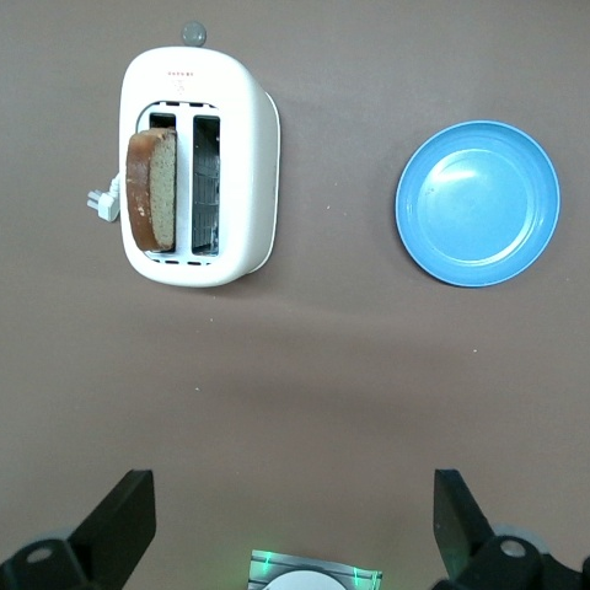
**Question:** From the camera's view, which side of the gripper is the toaster on, left or right?
**Answer:** left

**Question:** Which side of the toaster do I nudge, right or left, so it ends up farther from the middle of the image?
**Answer:** right

